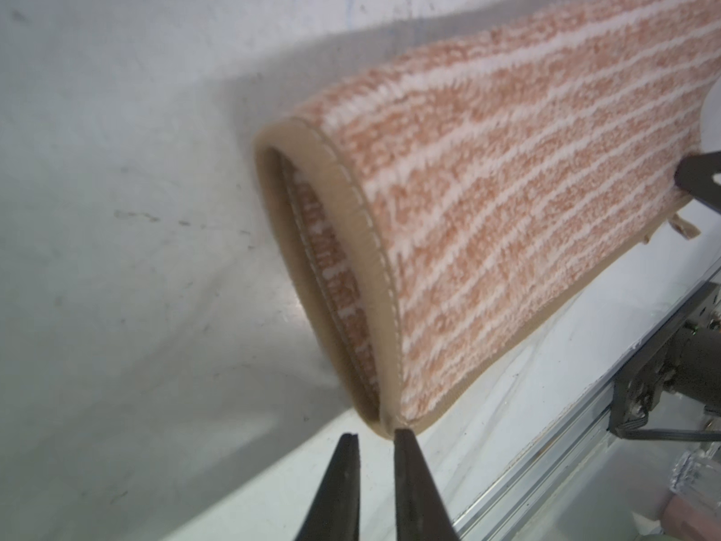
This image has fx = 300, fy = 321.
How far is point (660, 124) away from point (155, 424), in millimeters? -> 210 millimeters
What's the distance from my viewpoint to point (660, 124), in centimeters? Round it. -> 13 centimeters
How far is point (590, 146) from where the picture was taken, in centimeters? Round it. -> 10 centimeters
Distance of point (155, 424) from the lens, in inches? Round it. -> 3 inches
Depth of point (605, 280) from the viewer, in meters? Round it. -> 0.19 meters
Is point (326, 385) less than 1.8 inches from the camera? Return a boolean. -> false
